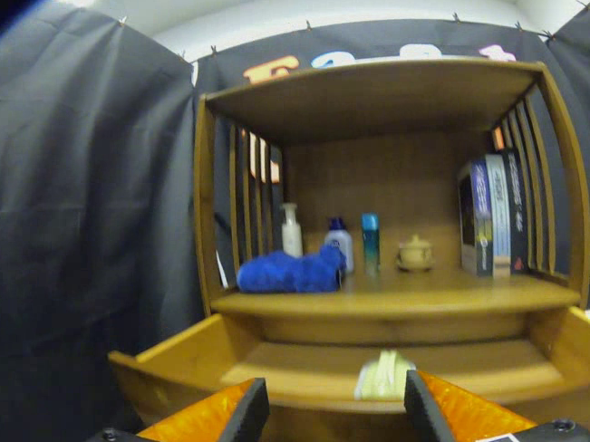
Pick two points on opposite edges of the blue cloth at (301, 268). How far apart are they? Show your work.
True size ≈ 17.3 cm
Edges: (240, 268), (343, 268)
Apparent size = 343 - 240 = 103 px
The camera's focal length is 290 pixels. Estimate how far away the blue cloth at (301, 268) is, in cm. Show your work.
Depth = focal length * true size / apparent size = 290 * 17.3 / 103 = 48.7 cm
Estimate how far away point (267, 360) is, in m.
0.441
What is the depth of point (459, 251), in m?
0.649
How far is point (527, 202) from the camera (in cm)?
43.8
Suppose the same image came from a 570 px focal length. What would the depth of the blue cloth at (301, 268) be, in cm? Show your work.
Depth = focal length * true size / apparent size = 570 * 17.3 / 103 = 95.7 cm
